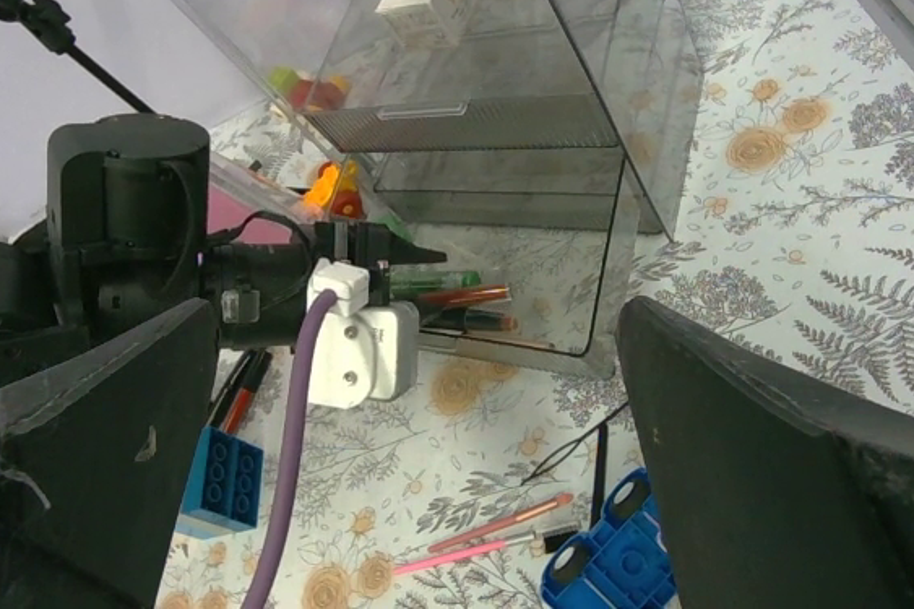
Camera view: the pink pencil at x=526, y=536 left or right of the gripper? Right
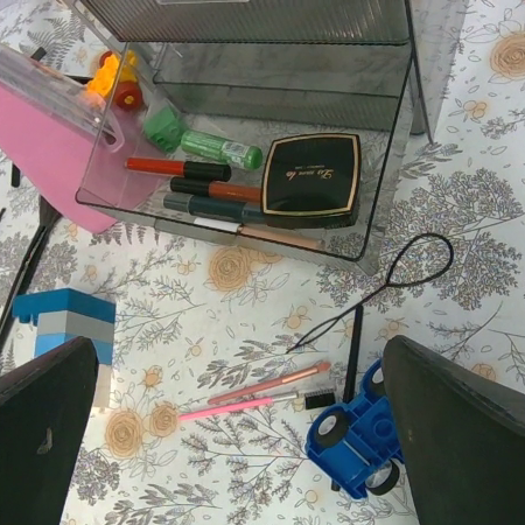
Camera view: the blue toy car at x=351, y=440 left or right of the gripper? Right
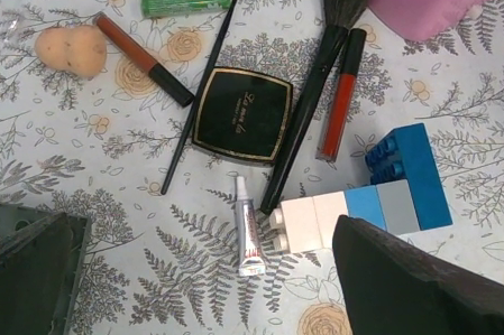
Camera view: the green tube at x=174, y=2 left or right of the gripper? Left
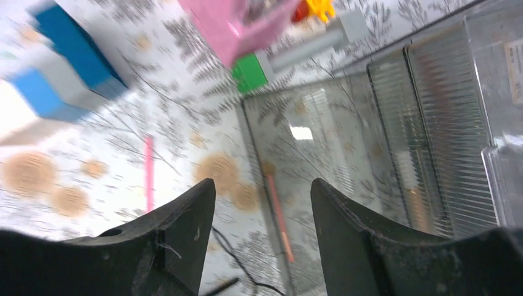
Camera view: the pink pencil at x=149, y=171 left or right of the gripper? Left
